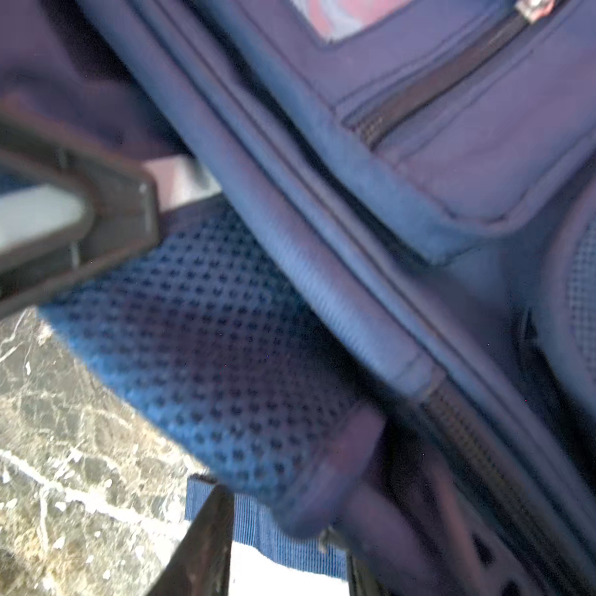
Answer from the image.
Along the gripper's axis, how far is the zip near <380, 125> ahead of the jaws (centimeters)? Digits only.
2.4

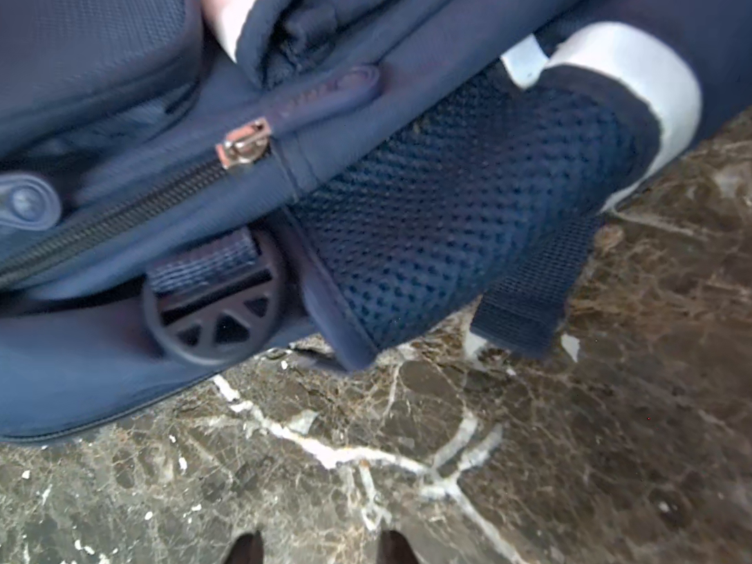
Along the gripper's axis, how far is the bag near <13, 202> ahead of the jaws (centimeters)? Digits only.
3.3

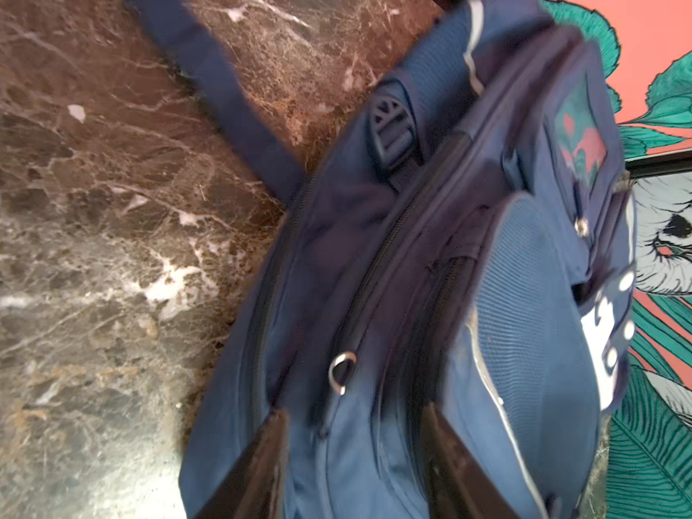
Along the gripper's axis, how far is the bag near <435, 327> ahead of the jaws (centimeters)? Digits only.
3.6

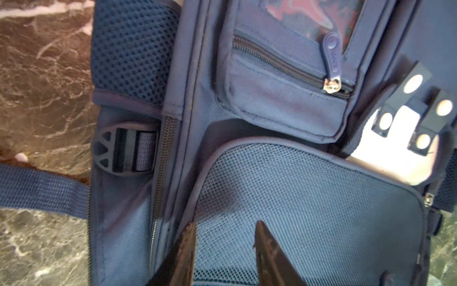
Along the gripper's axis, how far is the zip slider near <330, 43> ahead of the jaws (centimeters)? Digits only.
7.2

